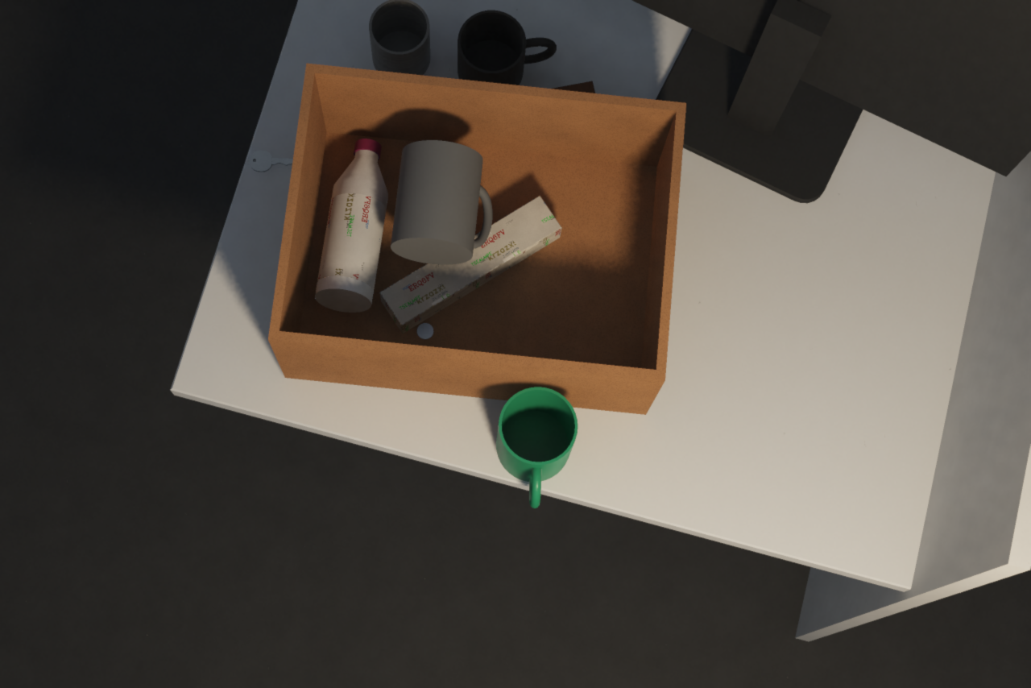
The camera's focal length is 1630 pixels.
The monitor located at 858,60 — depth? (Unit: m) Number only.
1.68

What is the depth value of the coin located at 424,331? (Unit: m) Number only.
1.81

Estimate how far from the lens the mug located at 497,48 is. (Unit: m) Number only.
1.90

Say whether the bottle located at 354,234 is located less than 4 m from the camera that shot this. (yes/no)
yes

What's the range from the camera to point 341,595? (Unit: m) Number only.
2.34

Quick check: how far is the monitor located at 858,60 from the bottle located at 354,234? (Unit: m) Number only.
0.56

